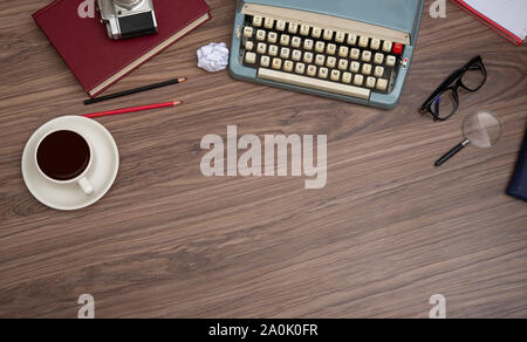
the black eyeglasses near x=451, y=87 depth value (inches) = 44
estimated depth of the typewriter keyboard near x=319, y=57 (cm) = 109
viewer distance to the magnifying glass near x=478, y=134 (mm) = 1107
